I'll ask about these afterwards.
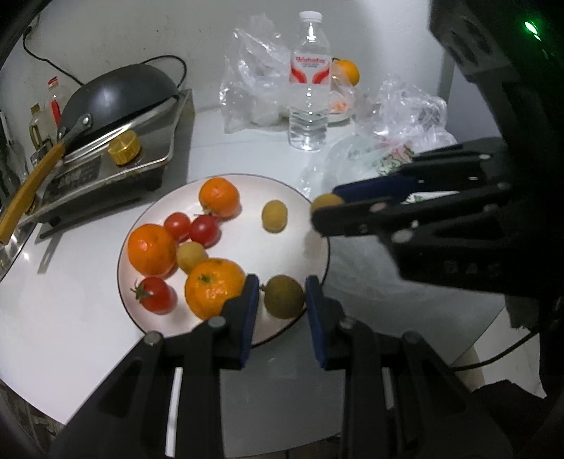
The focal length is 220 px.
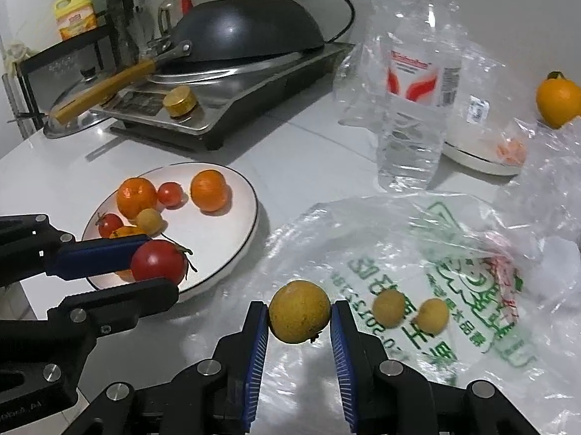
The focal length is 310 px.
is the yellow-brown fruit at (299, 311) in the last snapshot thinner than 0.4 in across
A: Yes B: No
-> B
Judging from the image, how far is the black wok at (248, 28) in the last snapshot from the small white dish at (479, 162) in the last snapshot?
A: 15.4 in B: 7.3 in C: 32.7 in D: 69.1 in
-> A
